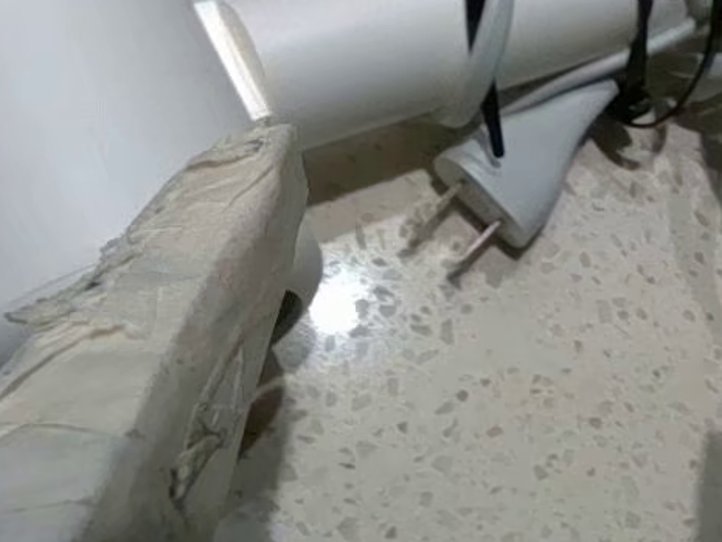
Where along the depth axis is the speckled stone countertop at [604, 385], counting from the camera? 243 mm.
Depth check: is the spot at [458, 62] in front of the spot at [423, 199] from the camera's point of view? Yes.
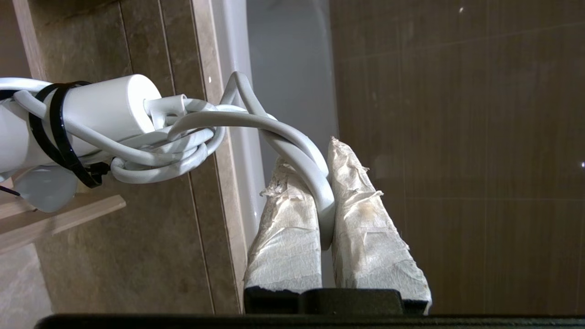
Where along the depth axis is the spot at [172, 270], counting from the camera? 590 mm.
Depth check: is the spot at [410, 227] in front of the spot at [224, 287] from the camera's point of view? No.
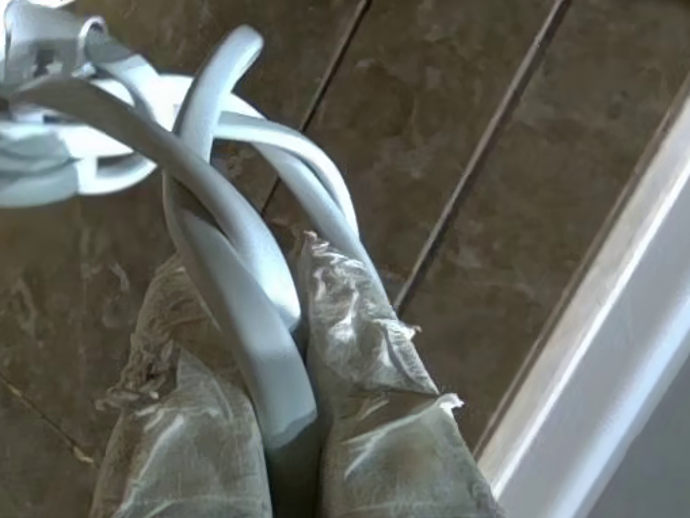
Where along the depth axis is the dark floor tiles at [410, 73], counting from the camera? 406 mm.
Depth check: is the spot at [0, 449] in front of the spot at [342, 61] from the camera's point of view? No.
